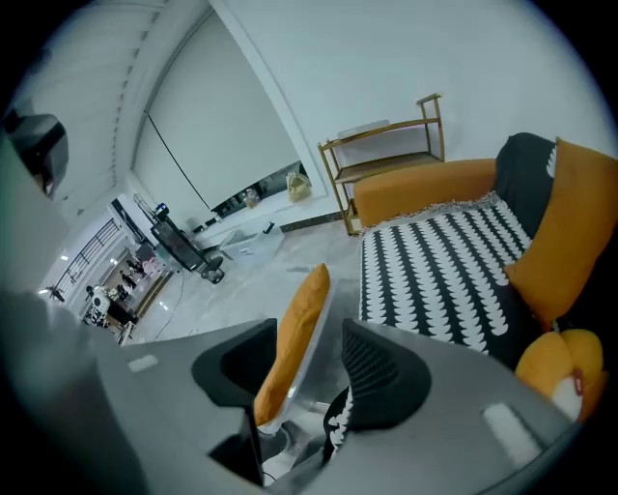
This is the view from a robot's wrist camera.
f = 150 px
sensor-to-spot at pixel (337, 223) distance	1.38 m
pixel of the orange pillow	(294, 334)
closer: the spot at pixel (343, 227) or the spot at pixel (196, 218)	the spot at pixel (343, 227)
